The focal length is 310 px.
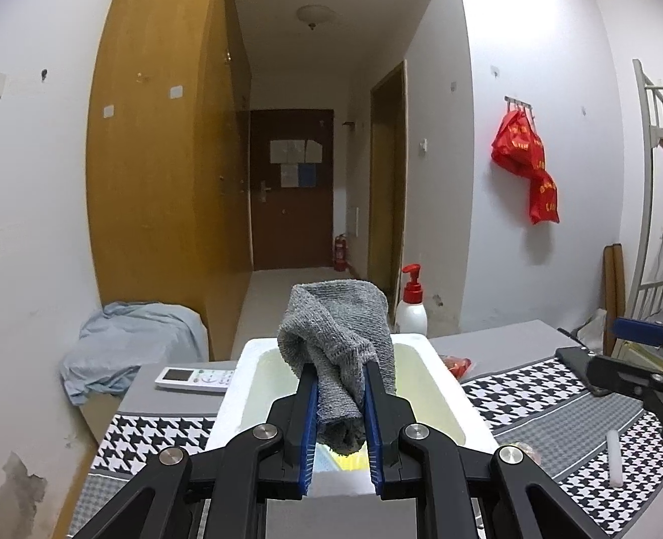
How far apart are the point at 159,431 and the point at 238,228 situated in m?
2.57

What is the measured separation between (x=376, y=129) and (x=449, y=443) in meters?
2.97

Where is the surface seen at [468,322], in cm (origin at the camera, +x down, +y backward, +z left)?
(27.8, -153.2, -73.5)

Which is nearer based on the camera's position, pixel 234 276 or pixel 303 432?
pixel 303 432

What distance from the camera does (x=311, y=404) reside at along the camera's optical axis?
0.09 meters

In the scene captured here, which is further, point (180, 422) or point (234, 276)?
point (234, 276)

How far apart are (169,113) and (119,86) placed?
351 mm

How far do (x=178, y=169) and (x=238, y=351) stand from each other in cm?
127.2

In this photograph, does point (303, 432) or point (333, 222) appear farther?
point (333, 222)

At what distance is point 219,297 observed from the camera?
1747mm

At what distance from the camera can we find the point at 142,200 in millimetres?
1204

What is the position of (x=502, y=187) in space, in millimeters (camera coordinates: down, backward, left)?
(-429, -1367, -863)

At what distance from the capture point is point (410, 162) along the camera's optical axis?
2.01 meters

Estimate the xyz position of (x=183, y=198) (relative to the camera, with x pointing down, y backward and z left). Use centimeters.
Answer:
(-32.3, -124.3, 65.7)

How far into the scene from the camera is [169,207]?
124.0 cm

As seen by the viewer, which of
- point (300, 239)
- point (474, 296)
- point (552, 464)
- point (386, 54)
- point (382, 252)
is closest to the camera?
point (552, 464)

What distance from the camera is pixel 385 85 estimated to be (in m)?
2.29

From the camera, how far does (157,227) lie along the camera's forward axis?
4.104 ft

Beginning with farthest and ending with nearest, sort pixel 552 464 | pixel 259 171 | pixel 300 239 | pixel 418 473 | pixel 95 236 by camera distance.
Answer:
pixel 300 239 > pixel 259 171 > pixel 95 236 > pixel 552 464 > pixel 418 473

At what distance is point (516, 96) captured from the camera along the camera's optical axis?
1250mm

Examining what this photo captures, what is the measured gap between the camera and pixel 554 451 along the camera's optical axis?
0.28 meters

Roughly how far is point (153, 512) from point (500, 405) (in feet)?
1.60

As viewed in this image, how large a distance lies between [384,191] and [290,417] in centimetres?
287.6
